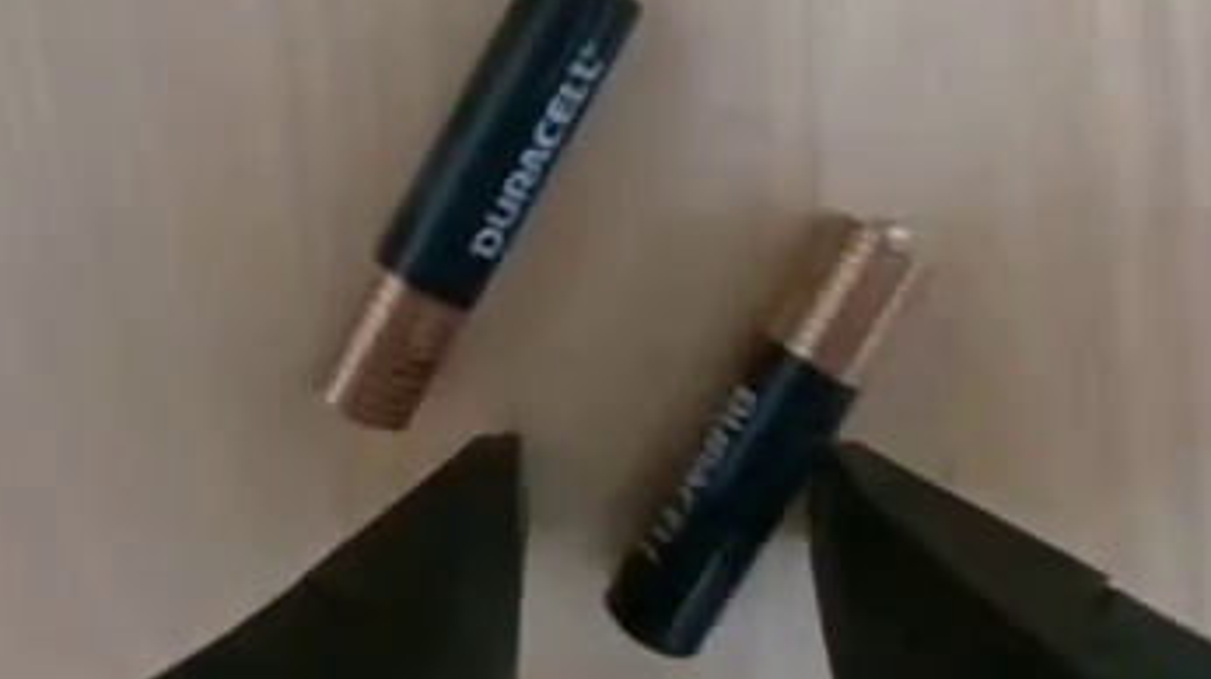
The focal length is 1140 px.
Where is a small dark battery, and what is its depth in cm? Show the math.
Position in the image: (789, 400)
Edge pixels: (643, 643), (892, 225)
Apparent span = √((892 - 643)² + (643 - 225)²) = 487 px
Physical span ≈ 4.3 cm
Distance = focal length × physical span / apparent span = 1140 × 4.3 / 487 = 10.1 cm
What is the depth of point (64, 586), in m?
0.10
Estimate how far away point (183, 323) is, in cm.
9.8
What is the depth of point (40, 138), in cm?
9.5
